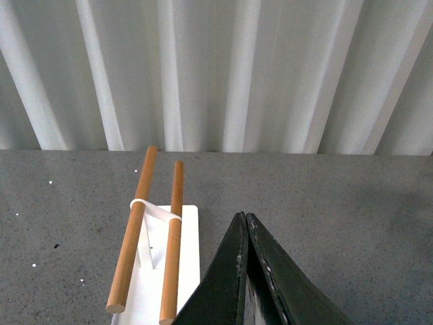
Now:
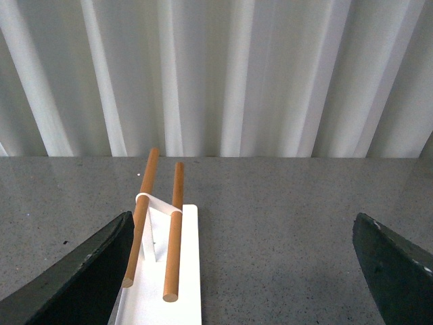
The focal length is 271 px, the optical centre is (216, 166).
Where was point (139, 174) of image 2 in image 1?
[136, 170]
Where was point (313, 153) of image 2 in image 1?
[319, 149]
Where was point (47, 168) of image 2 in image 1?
[39, 163]
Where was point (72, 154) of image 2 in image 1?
[65, 147]
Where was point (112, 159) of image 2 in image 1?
[108, 153]
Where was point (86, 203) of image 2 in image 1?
[80, 202]
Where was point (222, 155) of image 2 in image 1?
[224, 150]
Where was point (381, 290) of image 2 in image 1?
on the gripper
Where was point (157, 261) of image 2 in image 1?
[154, 268]
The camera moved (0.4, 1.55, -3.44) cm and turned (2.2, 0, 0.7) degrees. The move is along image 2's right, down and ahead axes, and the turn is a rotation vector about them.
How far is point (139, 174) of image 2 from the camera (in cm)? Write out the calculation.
Same point in image 1: (136, 170)
Lens distortion: small
Corrected for the turn = (136, 170) rotated by (-2.2, 0, -0.7) degrees = (136, 181)
Shift in y = 181 - 174 = 7 px, too small to triangulate
Estimated depth: about 62.4 cm
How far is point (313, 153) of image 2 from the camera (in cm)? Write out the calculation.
Same point in image 1: (319, 149)
Lens distortion: small
Corrected for the turn = (319, 149) rotated by (-2.2, 0, -0.7) degrees = (319, 158)
Shift in x = 319 - 313 = 6 px, too small to triangulate
Estimated depth: about 73.5 cm
